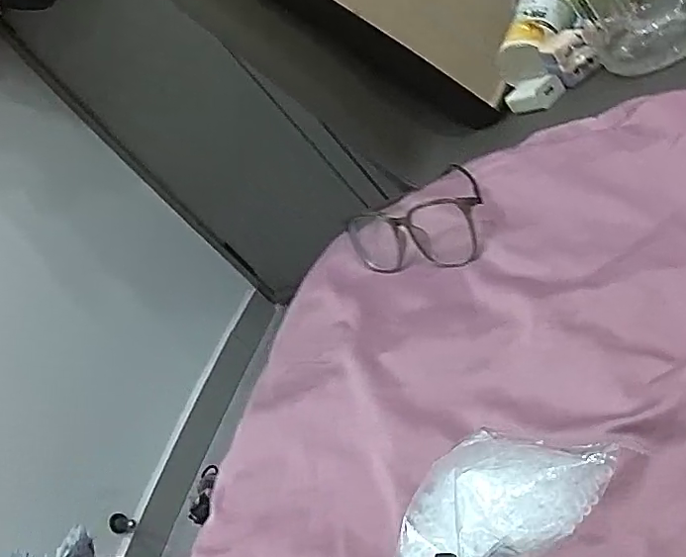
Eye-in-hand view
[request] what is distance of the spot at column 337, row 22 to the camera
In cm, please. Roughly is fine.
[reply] 72 cm
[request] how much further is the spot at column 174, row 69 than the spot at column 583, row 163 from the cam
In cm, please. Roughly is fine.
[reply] 88 cm
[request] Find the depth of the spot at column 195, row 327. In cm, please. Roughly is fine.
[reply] 168 cm
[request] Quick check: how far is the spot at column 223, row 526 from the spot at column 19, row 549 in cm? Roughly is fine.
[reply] 100 cm
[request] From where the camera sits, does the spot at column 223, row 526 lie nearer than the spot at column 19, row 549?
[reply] yes
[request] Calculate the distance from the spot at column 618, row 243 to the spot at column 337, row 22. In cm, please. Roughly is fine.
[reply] 42 cm
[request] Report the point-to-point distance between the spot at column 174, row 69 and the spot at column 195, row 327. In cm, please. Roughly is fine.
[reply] 60 cm
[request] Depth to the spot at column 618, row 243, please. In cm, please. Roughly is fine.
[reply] 42 cm
